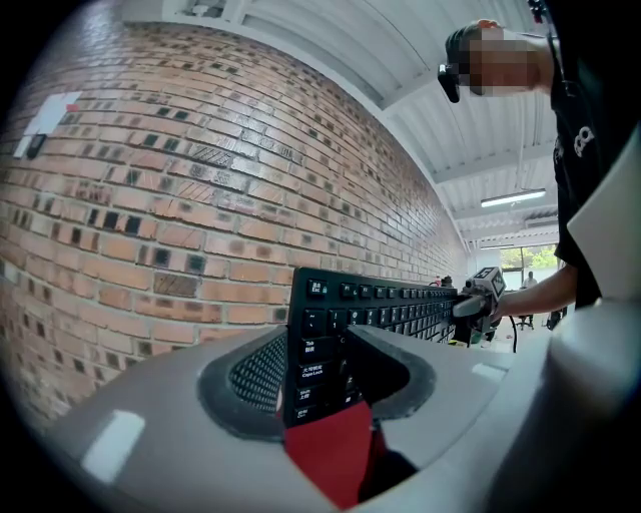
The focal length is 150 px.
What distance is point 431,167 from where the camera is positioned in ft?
6.066

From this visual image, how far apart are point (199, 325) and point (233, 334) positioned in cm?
9.4

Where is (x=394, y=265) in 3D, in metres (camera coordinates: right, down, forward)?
(0.447, 0.071, 0.840)

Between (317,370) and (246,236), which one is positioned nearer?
(317,370)

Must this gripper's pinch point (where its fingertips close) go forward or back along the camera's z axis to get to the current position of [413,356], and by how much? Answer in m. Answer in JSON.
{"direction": "back", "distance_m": 0.061}

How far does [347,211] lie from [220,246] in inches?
19.65

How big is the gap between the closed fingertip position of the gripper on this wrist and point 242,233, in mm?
375

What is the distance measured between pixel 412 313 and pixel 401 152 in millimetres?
1548

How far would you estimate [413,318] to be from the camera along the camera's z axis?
0.467 feet

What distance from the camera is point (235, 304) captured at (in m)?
0.370

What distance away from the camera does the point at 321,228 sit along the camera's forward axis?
55.0 centimetres

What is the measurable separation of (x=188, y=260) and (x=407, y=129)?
7.519ft

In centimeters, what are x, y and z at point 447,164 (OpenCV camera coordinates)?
(194.2, -133.6, 168.3)

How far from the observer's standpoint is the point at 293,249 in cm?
48.3

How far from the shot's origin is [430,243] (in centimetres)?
132.8

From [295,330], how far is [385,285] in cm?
8.3

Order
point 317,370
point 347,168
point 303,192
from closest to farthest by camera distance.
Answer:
point 317,370 → point 303,192 → point 347,168

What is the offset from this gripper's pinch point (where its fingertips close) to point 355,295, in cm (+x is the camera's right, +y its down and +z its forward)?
(2.0, -2.1, 0.2)

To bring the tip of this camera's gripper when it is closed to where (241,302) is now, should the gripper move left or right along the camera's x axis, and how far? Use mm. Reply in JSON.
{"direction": "left", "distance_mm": 218}

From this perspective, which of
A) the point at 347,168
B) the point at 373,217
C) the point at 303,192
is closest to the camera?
the point at 303,192

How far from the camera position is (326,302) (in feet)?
0.336

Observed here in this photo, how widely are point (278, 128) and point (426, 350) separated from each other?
2.290 ft

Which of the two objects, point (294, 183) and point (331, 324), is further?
point (294, 183)

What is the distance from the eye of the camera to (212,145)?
1.130ft

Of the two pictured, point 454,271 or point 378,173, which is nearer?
point 378,173

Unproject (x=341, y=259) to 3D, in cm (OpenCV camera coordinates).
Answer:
(8.9, 2.3, 59.7)

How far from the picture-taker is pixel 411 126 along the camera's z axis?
130.1 cm
